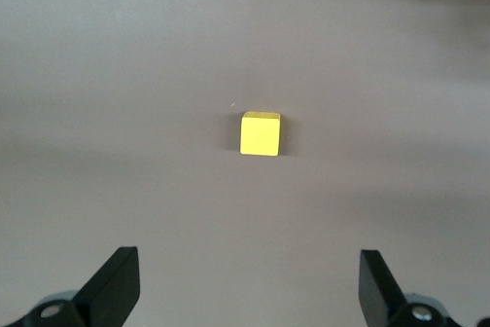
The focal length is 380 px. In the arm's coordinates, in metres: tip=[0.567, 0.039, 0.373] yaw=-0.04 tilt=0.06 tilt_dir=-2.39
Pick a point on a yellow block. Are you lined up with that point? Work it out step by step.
Yellow block: at (259, 126)
Spot straight below the gripper: (277, 128)
Offset right in the image ~ -0.024 m
Offset up in the image ~ 0.003 m
Image right, in the arm's axes = (cos(yaw), sin(yaw)) = (cos(-0.04), sin(-0.04)) = (0.999, -0.040)
Image up, in the arm's axes = (-sin(yaw), cos(yaw)) = (0.040, 0.999)
Move = offset right * image right + offset up * image up = -0.024 * (0.999, -0.040) + 0.003 * (0.040, 0.999) = (-0.024, 0.004) m
Target = tip + move = (0.567, 0.039) + (-0.024, 0.004) = (0.543, 0.043) m
Length of the move = sqrt((-0.024)**2 + 0.004**2) = 0.024 m
Lined up (within 0.02 m)? 0.024 >= 0.02, so no
